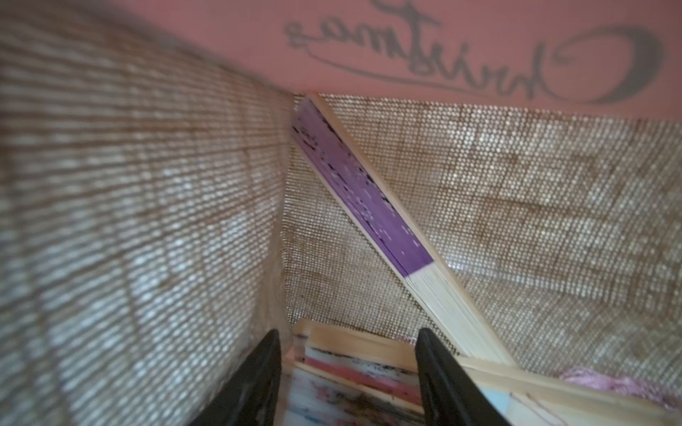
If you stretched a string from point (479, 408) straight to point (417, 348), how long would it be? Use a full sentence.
A straight line from point (479, 408) to point (417, 348) would be 1.2 inches long.
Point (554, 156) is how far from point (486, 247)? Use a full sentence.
A string stretched from point (486, 247) to point (554, 156) would measure 1.6 inches.
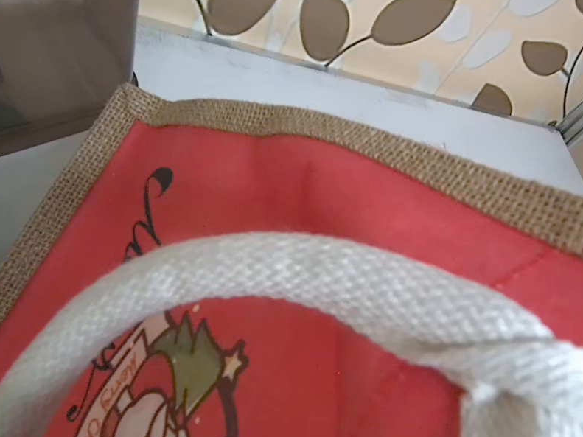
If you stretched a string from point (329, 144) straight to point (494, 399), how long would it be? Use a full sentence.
A straight line from point (329, 144) to point (494, 399) would be 3.3 inches long.
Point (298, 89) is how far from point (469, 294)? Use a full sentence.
A string stretched from point (469, 294) to point (298, 89) would measure 22.9 inches.
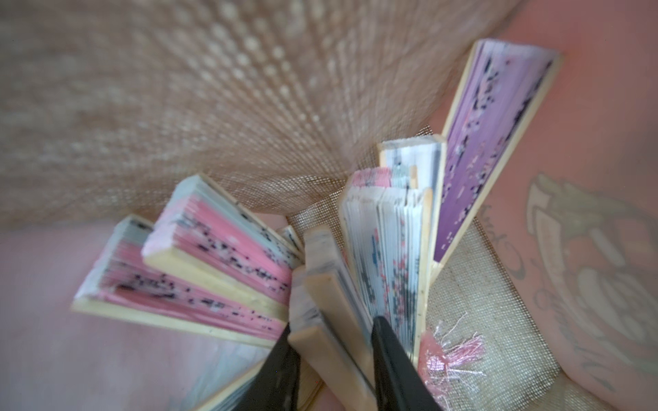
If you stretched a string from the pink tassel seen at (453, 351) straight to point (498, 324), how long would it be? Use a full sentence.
A straight line from the pink tassel seen at (453, 351) to point (498, 324) would be 1.7 inches long.
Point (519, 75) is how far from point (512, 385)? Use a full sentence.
A string stretched from point (512, 385) to point (519, 75) would measure 8.6 inches.
